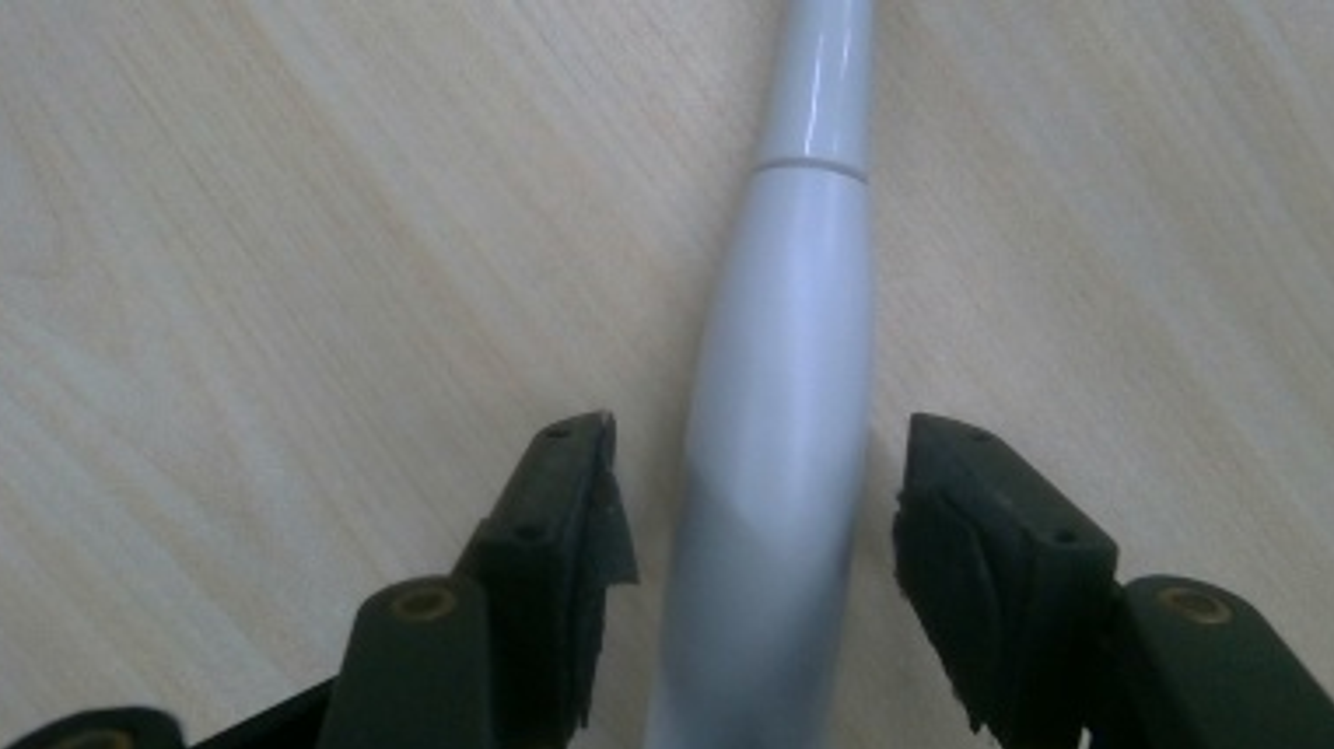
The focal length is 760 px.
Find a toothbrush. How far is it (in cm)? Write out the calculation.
Pixel: (775, 446)
Opposite edges: (692, 411), (862, 434)
Apparent span = √((862 − 692)² + (434 − 411)²) = 172 px
True span ≈ 2.0 cm
Distance = focal length × true span ÷ apparent span = 760 × 2.0 ÷ 172 = 8.8 cm
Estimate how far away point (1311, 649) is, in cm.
12.1
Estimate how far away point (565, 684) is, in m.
0.070
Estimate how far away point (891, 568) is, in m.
0.119
